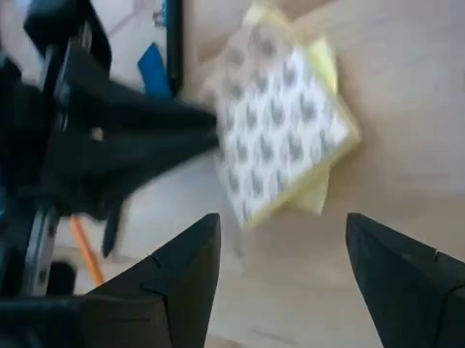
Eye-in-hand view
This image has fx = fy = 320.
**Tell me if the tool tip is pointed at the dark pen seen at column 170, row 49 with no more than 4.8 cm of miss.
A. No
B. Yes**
A. No

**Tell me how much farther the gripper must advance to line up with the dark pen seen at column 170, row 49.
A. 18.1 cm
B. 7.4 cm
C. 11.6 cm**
C. 11.6 cm

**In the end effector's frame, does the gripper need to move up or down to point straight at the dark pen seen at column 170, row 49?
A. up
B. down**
A. up

